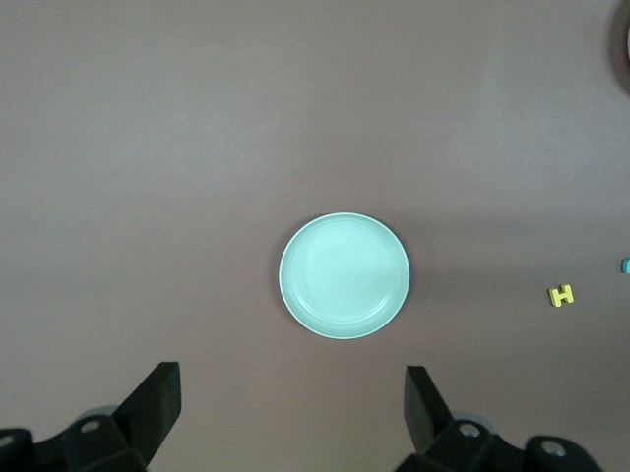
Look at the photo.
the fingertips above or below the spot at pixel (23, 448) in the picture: Above
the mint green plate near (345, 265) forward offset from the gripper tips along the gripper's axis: 44.0 cm
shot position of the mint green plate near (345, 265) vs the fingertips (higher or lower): Higher
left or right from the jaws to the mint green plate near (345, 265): Right
